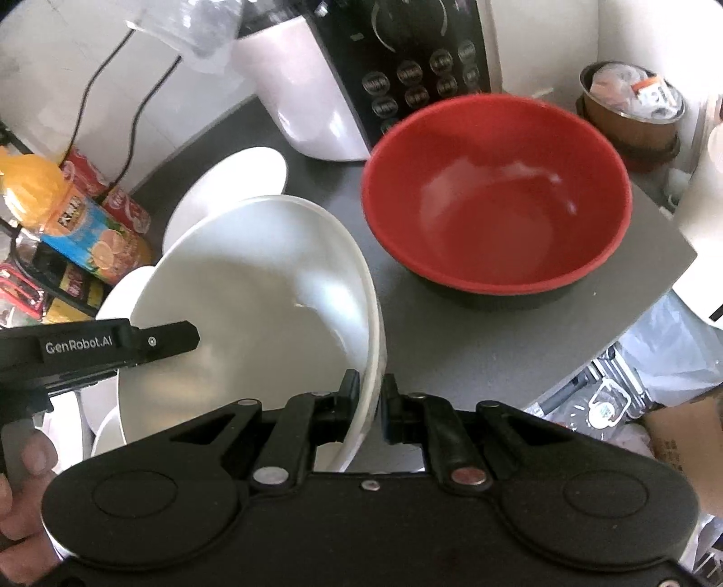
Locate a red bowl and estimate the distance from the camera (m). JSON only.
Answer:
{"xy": [497, 203], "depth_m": 0.237}

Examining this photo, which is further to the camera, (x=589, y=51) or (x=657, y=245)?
(x=589, y=51)

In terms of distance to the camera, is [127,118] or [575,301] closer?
[575,301]

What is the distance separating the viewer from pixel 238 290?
0.184 metres

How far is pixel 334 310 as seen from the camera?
179mm

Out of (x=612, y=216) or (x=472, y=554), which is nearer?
(x=472, y=554)

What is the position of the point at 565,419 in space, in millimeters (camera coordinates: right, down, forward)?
(443, 277, 640)

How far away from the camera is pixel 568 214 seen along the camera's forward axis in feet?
0.662

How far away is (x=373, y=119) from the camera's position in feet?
0.797

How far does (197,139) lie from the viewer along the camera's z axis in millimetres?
433

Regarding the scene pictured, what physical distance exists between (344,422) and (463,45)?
267 millimetres

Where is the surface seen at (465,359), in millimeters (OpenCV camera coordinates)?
(63, 41, 217)

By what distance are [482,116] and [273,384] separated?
0.786 feet

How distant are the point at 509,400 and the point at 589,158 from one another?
169 mm

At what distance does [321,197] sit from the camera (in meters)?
0.328

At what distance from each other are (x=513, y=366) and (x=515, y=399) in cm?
2.2

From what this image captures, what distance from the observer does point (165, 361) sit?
160 millimetres

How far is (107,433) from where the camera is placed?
199 millimetres
